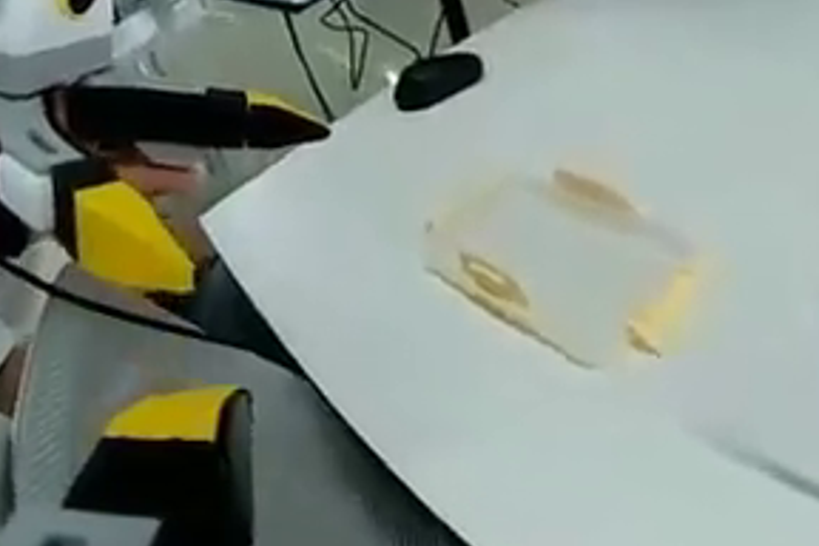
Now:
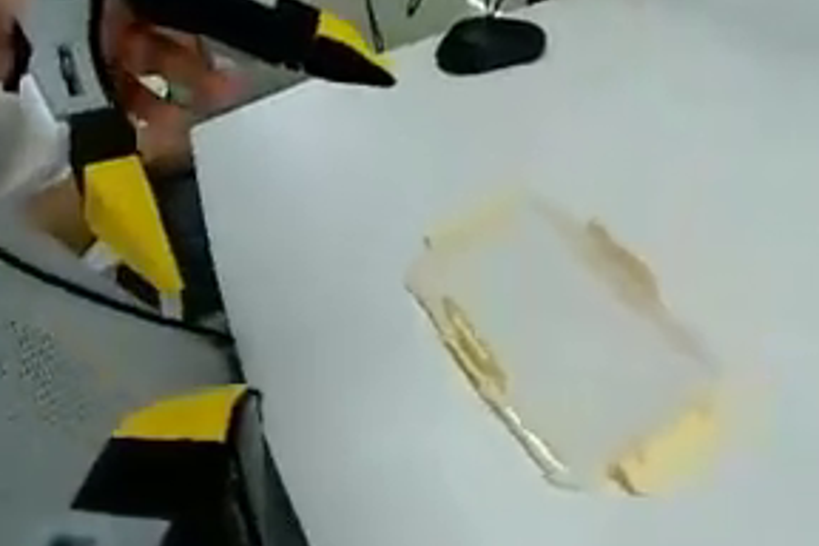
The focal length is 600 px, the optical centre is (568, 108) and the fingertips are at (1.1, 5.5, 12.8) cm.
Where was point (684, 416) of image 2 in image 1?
[674, 281]
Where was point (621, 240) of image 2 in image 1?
[586, 175]
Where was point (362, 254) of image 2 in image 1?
[382, 256]
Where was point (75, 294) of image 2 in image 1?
[158, 329]
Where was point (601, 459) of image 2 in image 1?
[619, 335]
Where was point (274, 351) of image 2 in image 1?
[324, 344]
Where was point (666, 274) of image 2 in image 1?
[635, 193]
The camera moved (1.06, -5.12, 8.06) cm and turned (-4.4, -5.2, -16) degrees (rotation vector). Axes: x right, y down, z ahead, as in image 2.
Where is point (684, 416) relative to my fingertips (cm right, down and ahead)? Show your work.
In image 1: (674, 281)
Lens distortion: too large to triangulate
Depth by eye ≈ 25.8 cm
Right of the camera ≈ 5.6 cm
Down from the camera ≈ 14.9 cm
From the fingertips = (right, down, depth) - fingertips = (5.6, 14.9, 25.8) - (1.1, 5.5, 12.8) = (4.5, 9.4, 13.0) cm
Between the fingers? no
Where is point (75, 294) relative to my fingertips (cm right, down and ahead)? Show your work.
In image 1: (158, 329)
Lens distortion: too large to triangulate
Depth by eye ≈ 20.2 cm
Right of the camera ≈ -23.4 cm
Down from the camera ≈ 8.8 cm
From the fingertips = (right, down, depth) - fingertips = (-23.4, 8.8, 20.2) - (1.1, 5.5, 12.8) = (-24.5, 3.3, 7.4) cm
Between the fingers? no
